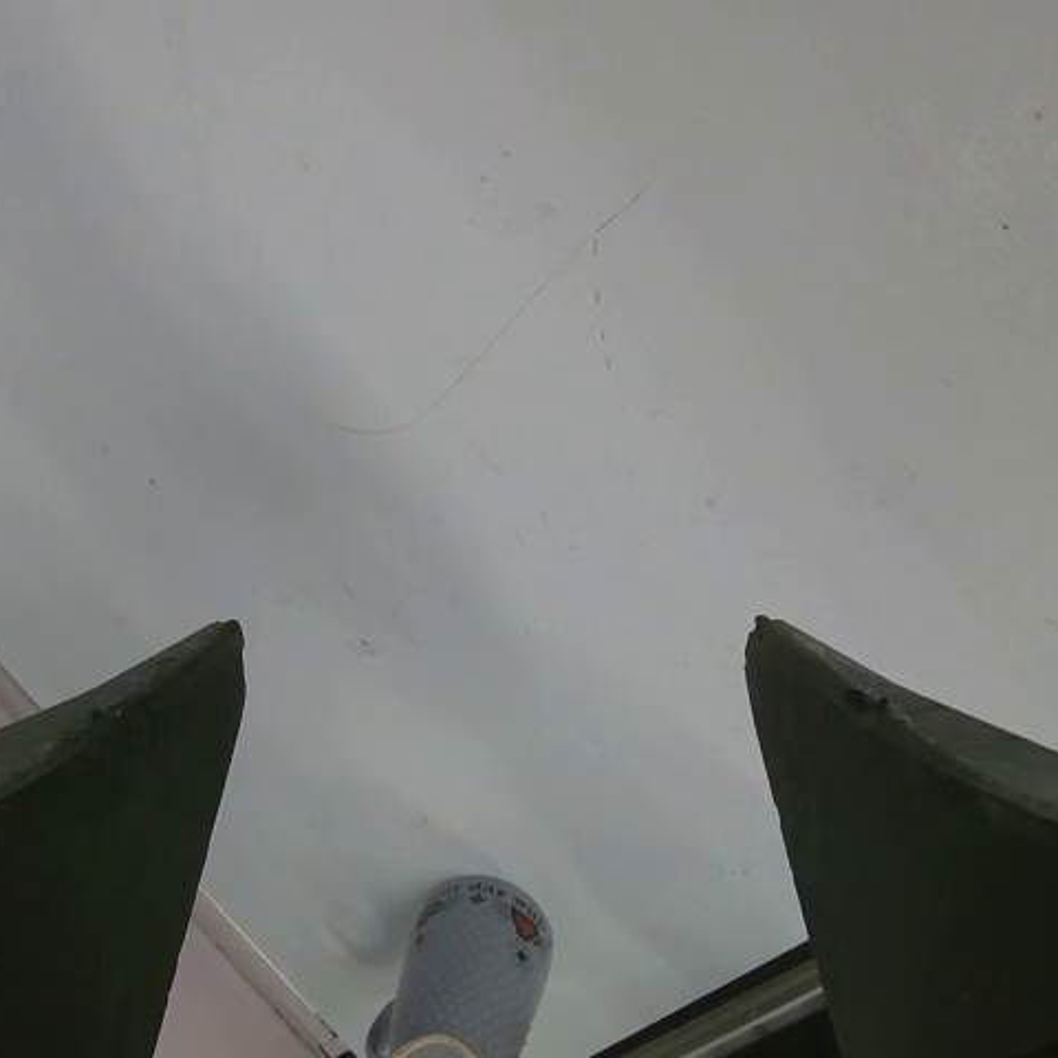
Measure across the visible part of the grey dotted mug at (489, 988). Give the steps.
Actual size ≈ 6.3 cm
Opposite edges: (406, 958), (536, 1005)
Size in pixels = sqrt((536 - 406)^2 + (1005 - 958)^2) = 138 px
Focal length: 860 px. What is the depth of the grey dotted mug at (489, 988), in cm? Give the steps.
Distance from the camera = focal length * actual size / size in pixels = 860 * 6.3 / 138 = 39.3 cm
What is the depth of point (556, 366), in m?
0.357
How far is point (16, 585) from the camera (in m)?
0.434
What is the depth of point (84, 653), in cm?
43.6
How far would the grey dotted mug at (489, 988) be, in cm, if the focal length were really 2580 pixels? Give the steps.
Distance from the camera = focal length * actual size / size in pixels = 2580 * 6.3 / 138 = 117.8 cm
